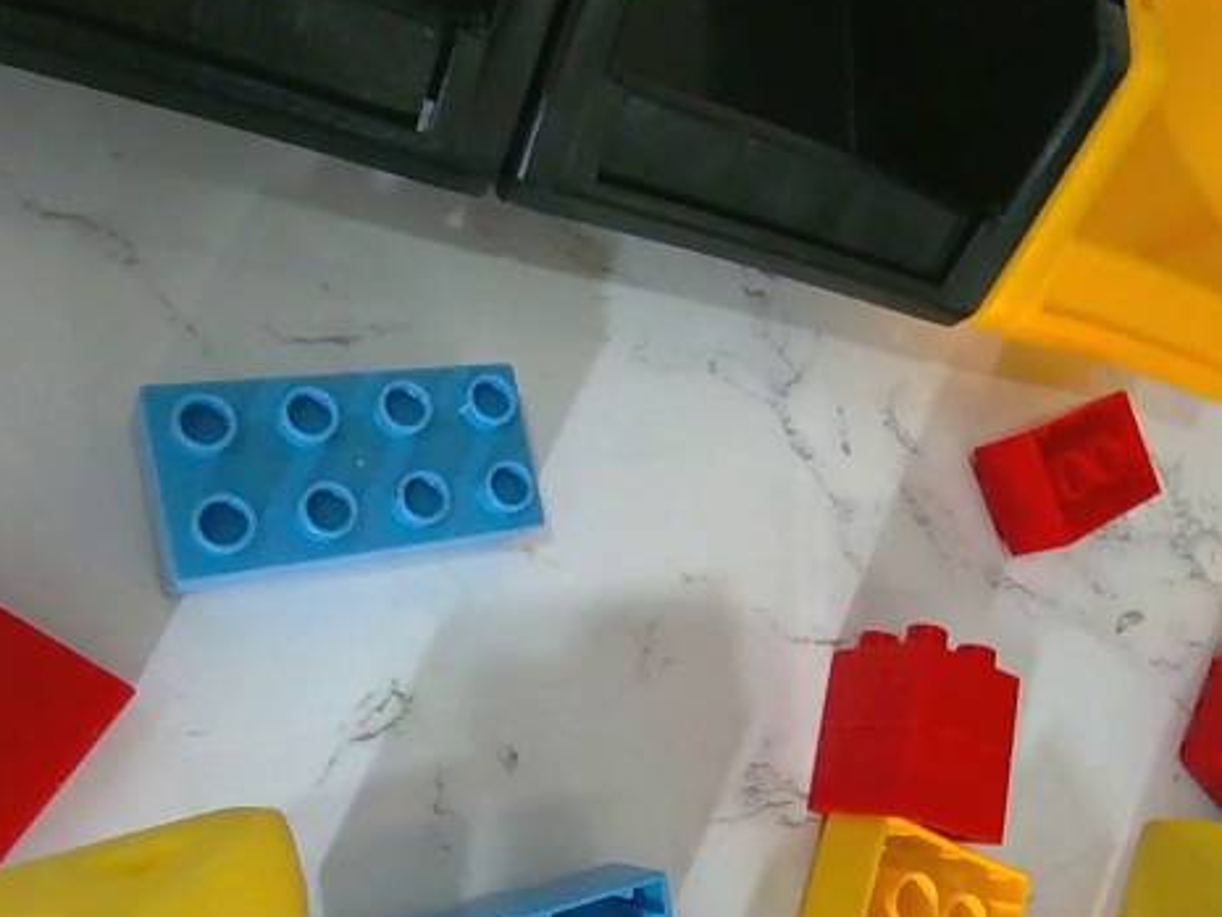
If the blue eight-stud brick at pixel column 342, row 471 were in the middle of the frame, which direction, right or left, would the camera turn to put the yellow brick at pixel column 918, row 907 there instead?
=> right
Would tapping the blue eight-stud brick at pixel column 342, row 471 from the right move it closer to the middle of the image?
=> no
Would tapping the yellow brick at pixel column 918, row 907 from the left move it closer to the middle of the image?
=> no
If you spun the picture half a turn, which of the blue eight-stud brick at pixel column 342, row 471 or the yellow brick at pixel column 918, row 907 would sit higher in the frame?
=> the yellow brick
